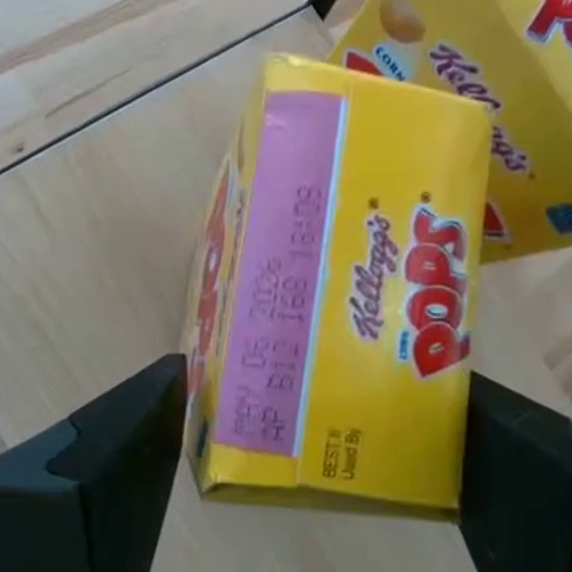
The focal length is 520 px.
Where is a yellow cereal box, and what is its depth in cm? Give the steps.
Position in the image: (328, 326)
Edges: (313, 505), (352, 72)
Size in the image = √((352 - 313)² + (505 - 72)²) = 435 px
Real size ≈ 7.2 cm
Depth = focal length · real size / size in the image = 520 · 7.2 / 435 = 8.6 cm
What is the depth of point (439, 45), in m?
0.101
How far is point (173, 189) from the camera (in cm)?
19.8
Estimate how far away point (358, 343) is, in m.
0.081
